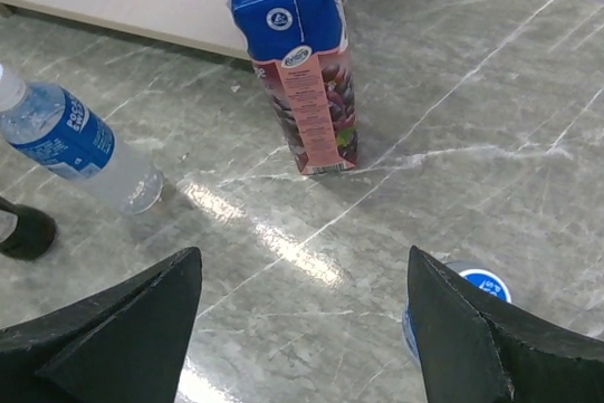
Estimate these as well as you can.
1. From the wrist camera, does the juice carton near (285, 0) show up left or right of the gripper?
left
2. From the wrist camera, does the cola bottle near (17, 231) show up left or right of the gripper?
left
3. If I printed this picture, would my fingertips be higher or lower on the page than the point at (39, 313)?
higher
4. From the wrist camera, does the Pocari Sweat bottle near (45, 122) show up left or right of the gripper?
left
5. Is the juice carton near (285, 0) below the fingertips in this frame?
no
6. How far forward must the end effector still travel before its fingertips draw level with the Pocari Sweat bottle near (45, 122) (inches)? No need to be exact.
around 7 inches
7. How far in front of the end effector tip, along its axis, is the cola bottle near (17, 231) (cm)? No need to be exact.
around 18 centimeters
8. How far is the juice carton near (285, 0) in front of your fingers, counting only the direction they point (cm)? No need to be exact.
around 18 centimeters
